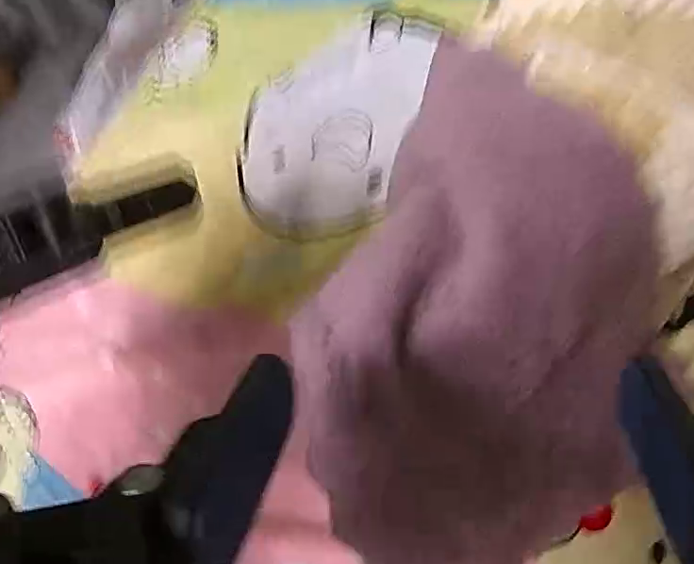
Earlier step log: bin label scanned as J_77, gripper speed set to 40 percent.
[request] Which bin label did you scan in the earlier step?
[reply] J_77
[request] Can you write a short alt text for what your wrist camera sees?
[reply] A crumpled mauve cloth sits between dark gripper fingers above a colorful cartoon-print surface.
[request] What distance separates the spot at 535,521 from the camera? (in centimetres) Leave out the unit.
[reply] 15
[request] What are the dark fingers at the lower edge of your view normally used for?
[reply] They are normally used for gripping and holding objects.
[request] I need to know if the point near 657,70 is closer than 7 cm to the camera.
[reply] Nope.
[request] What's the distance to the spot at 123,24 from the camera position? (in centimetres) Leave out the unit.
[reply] 55
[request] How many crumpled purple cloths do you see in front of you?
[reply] Just one
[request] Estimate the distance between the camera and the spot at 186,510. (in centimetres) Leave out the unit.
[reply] 8
